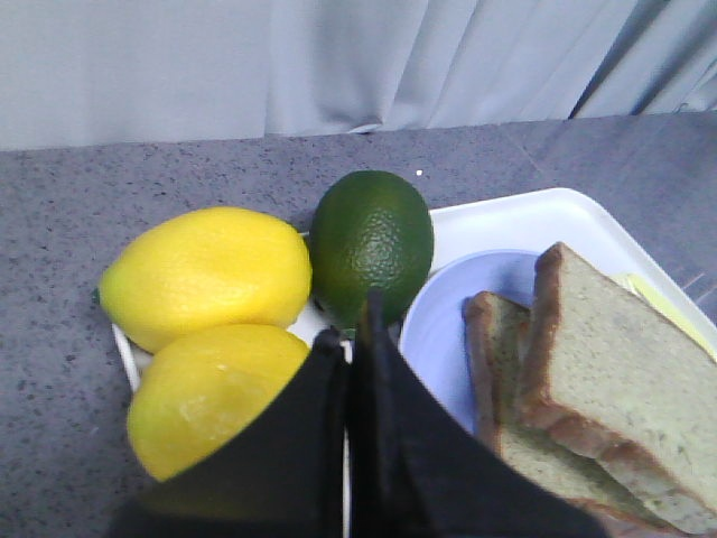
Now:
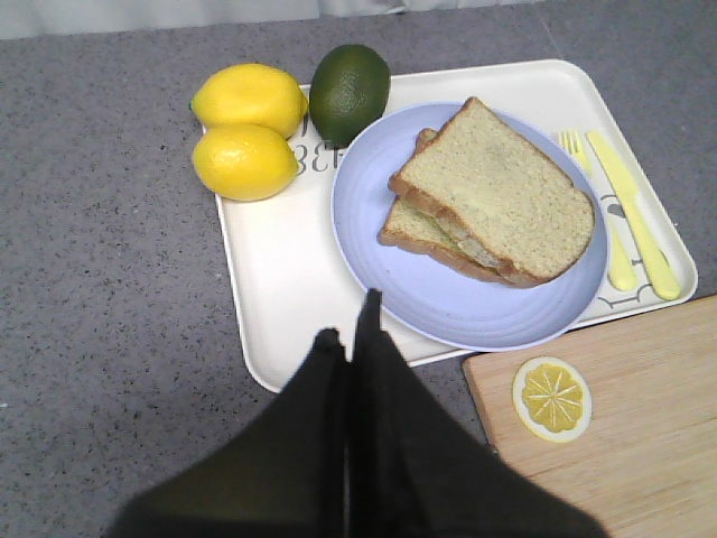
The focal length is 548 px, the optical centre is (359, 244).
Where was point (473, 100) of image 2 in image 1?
[561, 247]
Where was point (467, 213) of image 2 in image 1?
[658, 446]
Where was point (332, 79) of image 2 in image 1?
[362, 227]
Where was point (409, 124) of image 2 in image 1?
[452, 288]
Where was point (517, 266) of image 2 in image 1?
out of view
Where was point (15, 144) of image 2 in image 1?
out of view
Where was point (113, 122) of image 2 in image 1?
out of view
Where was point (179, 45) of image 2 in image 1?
[40, 179]
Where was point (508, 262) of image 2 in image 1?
out of view
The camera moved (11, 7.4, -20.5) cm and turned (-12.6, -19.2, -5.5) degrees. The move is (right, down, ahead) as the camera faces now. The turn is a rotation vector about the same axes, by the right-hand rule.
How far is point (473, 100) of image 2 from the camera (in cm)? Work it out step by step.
Match in image 1: (561, 247)
Lens distortion: small
With the camera's turn undone = (561, 247) rotated by (12.6, 19.2, 5.5) degrees = (823, 146)
Shift in x = 823 - 473 = 350 px
Pixels from centre = 823 - 359 = 464 px
Depth = (focal length * move right - pixels from centre * move ahead) / shift = (548 * 11 - 464 * (-20.5)) / 350 = (6028 - (-9512)) / 350 = 15540 / 350 = 44.4 cm
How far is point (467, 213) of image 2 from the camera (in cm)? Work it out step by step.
Match in image 1: (658, 446)
Lens distortion: small
With the camera's turn undone = (658, 446) rotated by (12.6, 19.2, 5.5) degrees = (903, 396)
Shift in x = 903 - 467 = 436 px
Pixels from centre = 903 - 359 = 544 px
Depth = (focal length * move right - pixels from centre * move ahead) / shift = (548 * 11 - 544 * (-20.5)) / 436 = (6028 - (-11152)) / 436 = 17180 / 436 = 39.4 cm
